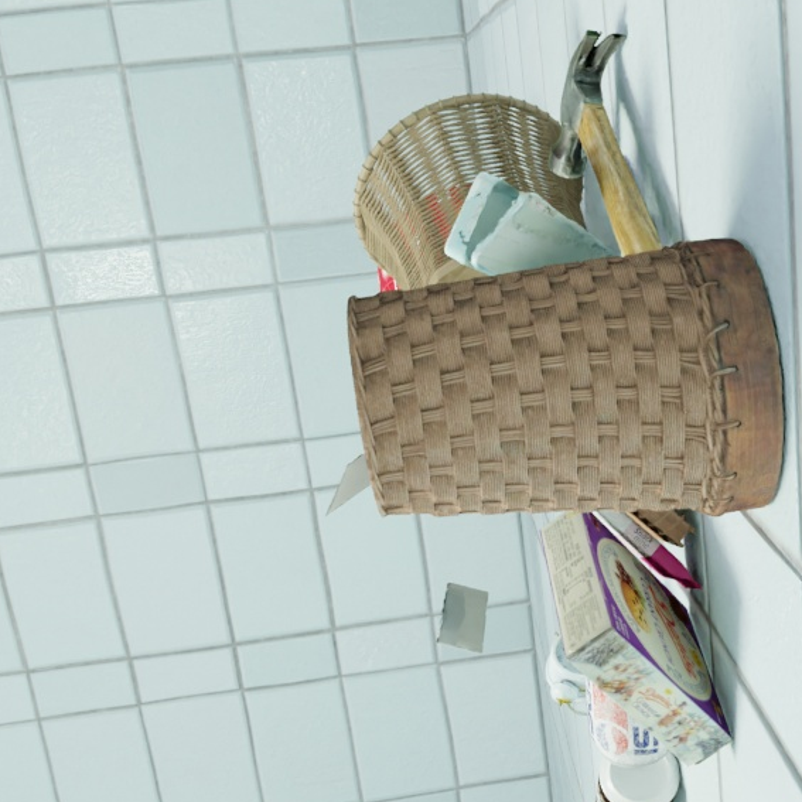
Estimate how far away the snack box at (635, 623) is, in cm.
91.6
